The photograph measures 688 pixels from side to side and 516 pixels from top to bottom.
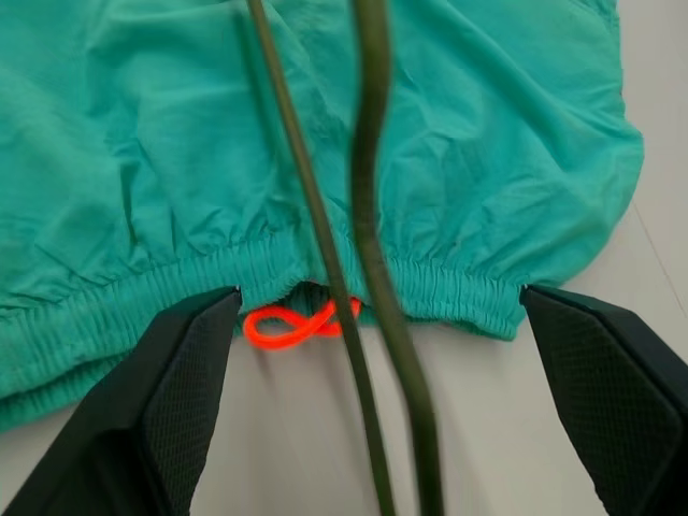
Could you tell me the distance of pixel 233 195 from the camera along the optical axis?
0.484 ft

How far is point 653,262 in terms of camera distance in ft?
0.810

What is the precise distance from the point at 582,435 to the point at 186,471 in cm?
7.1

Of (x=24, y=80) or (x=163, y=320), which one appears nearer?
(x=163, y=320)

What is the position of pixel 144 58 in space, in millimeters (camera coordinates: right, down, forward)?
(-72, -74, 152)

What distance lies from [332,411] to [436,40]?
0.634 feet

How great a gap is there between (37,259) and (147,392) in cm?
9.4

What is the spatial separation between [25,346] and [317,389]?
0.093 m

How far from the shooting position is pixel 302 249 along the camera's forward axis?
149 millimetres

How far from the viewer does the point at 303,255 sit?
0.490 ft

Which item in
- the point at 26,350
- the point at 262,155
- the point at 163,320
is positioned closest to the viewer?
the point at 163,320

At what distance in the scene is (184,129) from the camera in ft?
0.479

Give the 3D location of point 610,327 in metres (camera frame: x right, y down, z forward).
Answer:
(0.046, 0.011, 0.073)

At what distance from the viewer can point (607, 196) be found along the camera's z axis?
0.219 metres

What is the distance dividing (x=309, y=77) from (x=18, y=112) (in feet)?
0.325

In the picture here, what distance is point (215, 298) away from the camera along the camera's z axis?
89 millimetres

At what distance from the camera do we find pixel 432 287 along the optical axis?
0.176 metres

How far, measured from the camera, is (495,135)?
0.216 meters

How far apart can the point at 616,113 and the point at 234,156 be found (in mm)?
239

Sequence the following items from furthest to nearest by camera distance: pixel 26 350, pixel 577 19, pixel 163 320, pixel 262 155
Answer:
pixel 577 19 → pixel 262 155 → pixel 26 350 → pixel 163 320

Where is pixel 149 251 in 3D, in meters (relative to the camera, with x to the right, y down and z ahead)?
(-0.062, -0.003, 0.135)

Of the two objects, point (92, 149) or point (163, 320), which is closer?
point (163, 320)
